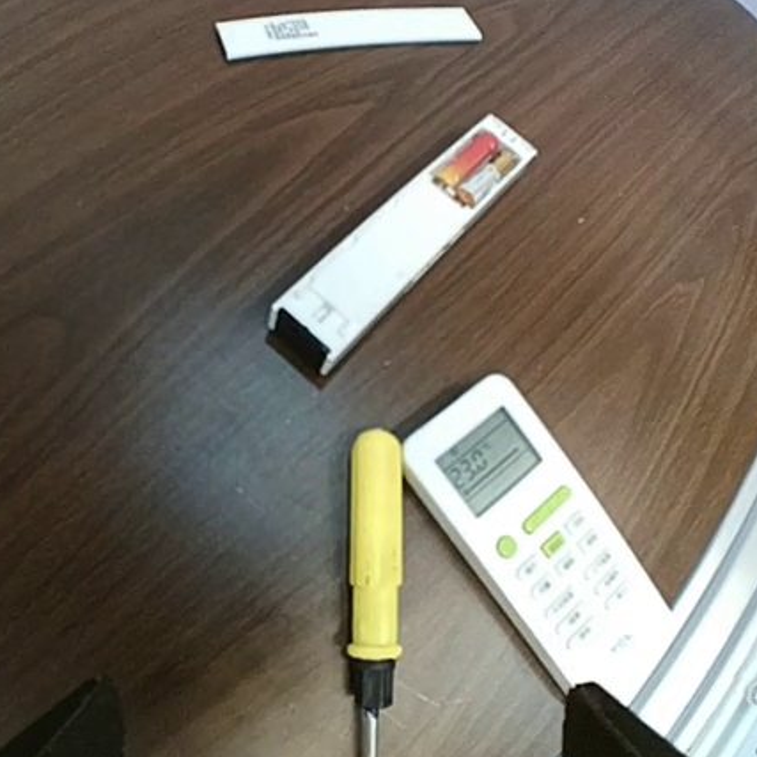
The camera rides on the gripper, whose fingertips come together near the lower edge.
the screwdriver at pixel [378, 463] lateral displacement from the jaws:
right by 1.2 cm
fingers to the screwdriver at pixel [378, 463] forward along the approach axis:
12.1 cm
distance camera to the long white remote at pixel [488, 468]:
21.6 cm
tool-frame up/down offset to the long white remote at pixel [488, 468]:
down by 2.2 cm
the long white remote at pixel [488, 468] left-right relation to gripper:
right
